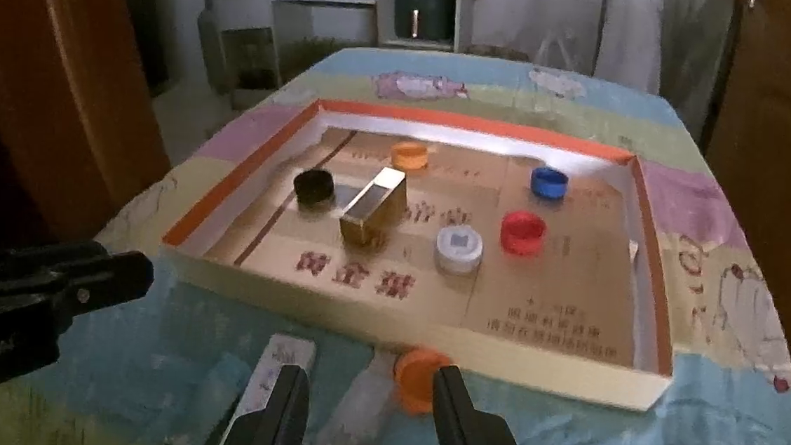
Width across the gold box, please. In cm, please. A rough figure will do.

4 cm

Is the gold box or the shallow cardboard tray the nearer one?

the shallow cardboard tray

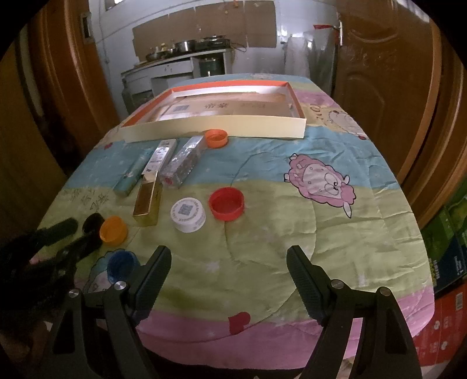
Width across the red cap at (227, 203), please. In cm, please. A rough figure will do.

3 cm

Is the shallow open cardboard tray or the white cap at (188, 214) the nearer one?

the white cap

